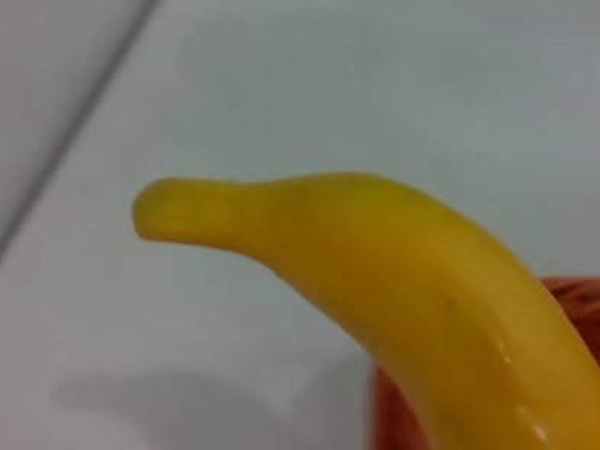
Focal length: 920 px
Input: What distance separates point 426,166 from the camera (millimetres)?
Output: about 458 millimetres
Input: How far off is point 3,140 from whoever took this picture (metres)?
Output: about 0.47 metres
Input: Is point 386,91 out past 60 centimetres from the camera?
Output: no
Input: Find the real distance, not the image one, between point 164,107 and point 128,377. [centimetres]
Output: about 15 centimetres
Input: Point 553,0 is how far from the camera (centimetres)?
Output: about 50 centimetres
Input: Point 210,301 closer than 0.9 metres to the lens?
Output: yes
